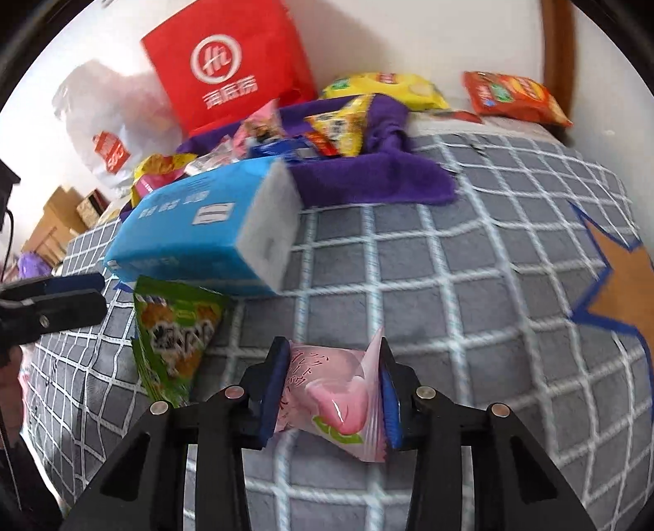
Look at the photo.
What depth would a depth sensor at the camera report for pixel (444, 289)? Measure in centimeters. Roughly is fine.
14

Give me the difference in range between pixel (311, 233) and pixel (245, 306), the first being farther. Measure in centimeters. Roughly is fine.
3

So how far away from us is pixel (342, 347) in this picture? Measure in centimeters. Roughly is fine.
13

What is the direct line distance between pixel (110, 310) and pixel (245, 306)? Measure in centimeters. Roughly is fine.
18

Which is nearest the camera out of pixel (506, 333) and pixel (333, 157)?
pixel (506, 333)

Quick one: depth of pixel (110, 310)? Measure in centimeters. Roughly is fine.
19

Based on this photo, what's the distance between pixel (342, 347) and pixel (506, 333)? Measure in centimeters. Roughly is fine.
9

